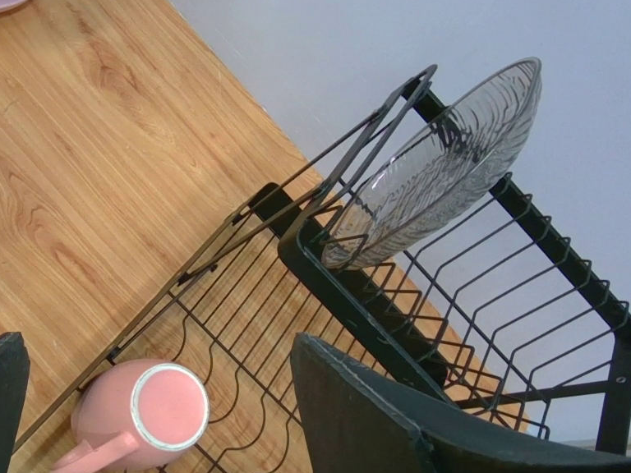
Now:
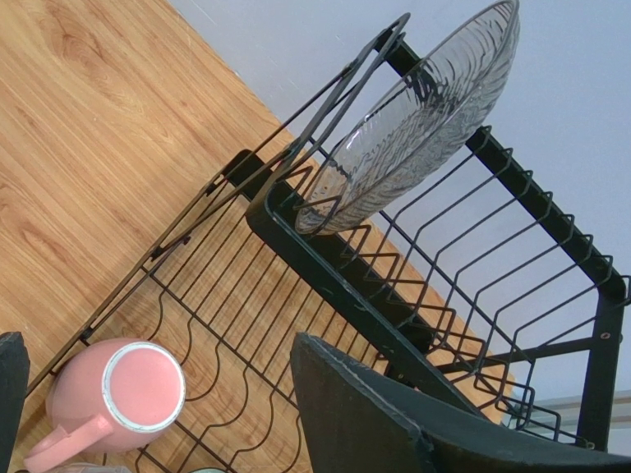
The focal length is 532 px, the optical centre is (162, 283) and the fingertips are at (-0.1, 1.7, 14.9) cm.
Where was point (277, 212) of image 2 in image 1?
[308, 247]
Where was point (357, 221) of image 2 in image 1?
[382, 258]
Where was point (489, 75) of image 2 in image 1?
[512, 131]
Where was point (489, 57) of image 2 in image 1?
[512, 110]
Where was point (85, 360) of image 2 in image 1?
[113, 378]
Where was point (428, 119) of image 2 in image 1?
[452, 164]
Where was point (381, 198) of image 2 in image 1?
[406, 238]
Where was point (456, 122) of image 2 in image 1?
[480, 173]
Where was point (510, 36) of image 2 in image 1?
[532, 95]
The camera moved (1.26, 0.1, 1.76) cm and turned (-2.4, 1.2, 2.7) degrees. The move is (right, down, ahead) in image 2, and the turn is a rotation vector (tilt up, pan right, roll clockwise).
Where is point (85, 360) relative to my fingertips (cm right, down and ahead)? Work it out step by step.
In image 1: (113, 378)
Lens distortion: small
Corrected for the turn = (113, 378) rotated by (2.4, -1.2, -2.7) degrees = (106, 358)
Parallax in x = 106 - 85 = 21 px
Pixels from centre = 106 - 162 = -56 px
Depth = (focal length * move right - pixels from centre * move ahead) / parallax = (532 * 1.26 - (-56) * 1.76) / 21 = (670.32 - (-98.56)) / 21 = 768.88 / 21 = 36.6 cm
Right of the camera = (x - centre x) * depth / focal length = (85 - 162) * 36.6 / 532 = -5.3 cm
Down from the camera = (y - centre y) * depth / focal length = (360 - 283) * 36.6 / 532 = 5.3 cm
From the fingertips = (right, down, depth) - fingertips = (-5.3, 5.3, 36.6) - (-0.1, 1.7, 14.9) = (-5.2, 3.6, 21.7) cm
Between the fingers? no
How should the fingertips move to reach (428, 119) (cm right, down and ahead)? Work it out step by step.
In image 1: (452, 164)
Lens distortion: small
Corrected for the turn = (452, 164) rotated by (2.4, -1.2, -2.7) degrees = (434, 128)
Parallax in y = 128 - 119 = 9 px, too small to triangulate
Estimated depth ~ 31.0 cm
Right of the camera ~ 15.7 cm
Down from the camera ~ -9.7 cm
From the fingertips = (right, down, depth) - fingertips = (15.7, -9.7, 31.0) - (-0.1, 1.7, 14.9) = (15.8, -11.4, 16.1) cm
Between the fingers? no
